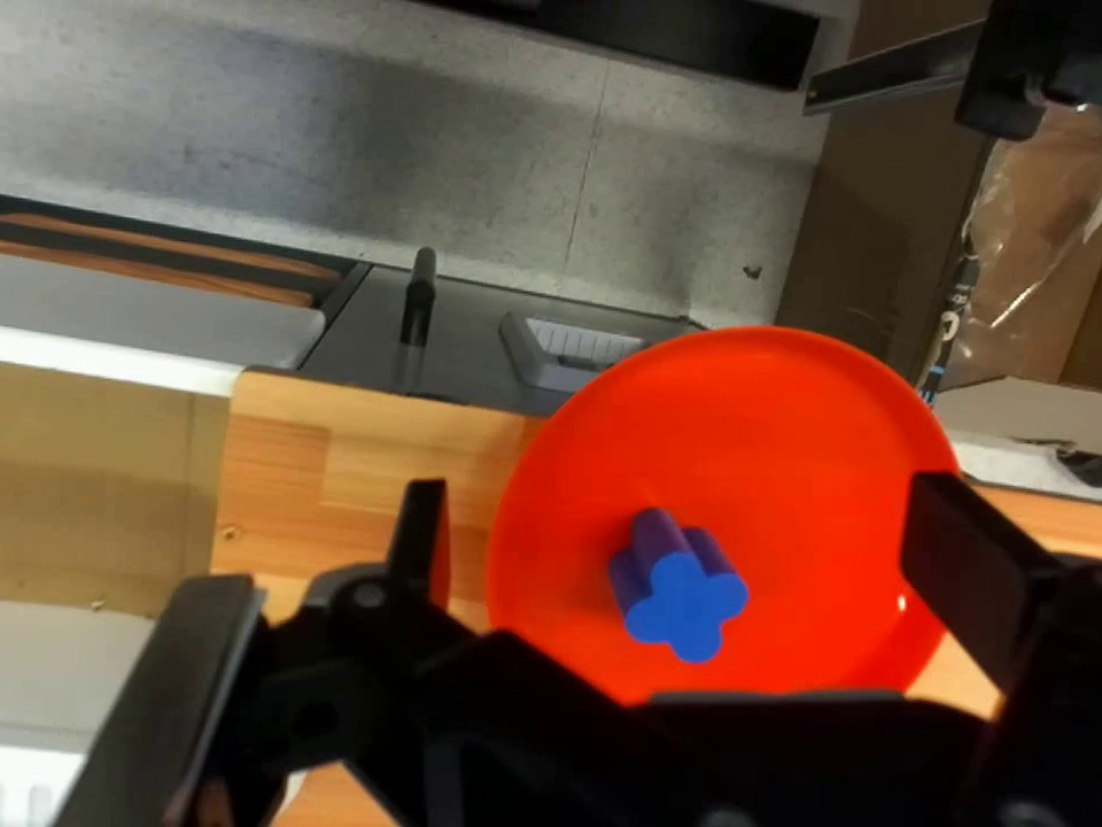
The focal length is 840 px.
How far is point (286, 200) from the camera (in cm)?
88.4
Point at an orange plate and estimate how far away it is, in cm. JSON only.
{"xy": [778, 438], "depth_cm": 32.1}
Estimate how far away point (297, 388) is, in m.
0.306
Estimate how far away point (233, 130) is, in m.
0.861
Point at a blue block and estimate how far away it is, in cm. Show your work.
Pixel: (685, 603)
Opposite edges: (614, 555), (731, 618)
Apparent size = √((731 - 614)² + (618 - 555)²) = 133 px
Physical size ≈ 5.0 cm
Depth = focal length · physical size / apparent size = 840 · 5.0 / 133 = 31.6 cm
